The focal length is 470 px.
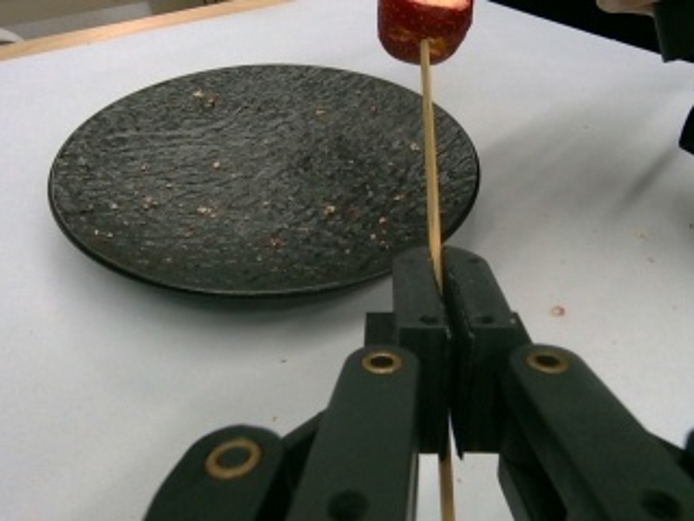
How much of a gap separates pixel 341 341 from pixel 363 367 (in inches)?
4.67

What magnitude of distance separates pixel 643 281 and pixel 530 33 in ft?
1.114

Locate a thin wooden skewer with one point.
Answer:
[428,153]

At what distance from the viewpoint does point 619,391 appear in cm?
17.1

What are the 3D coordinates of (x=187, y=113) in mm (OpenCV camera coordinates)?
(-93, -86, 285)

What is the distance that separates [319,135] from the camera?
28.1 cm

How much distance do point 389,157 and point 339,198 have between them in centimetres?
4.6

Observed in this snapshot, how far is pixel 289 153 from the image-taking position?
0.881 feet

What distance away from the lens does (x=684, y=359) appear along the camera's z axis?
0.594 feet

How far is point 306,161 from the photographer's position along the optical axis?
26.3cm

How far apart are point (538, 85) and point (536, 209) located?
0.169 m

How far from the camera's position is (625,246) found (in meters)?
0.230

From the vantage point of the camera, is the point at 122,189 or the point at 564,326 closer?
the point at 564,326

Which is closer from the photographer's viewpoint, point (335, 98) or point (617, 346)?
point (617, 346)

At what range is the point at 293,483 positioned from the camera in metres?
0.062

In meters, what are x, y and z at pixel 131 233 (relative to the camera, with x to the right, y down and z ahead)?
(-0.090, -0.011, 0.206)

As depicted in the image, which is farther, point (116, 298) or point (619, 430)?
point (116, 298)

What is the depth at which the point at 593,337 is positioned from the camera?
0.189 meters
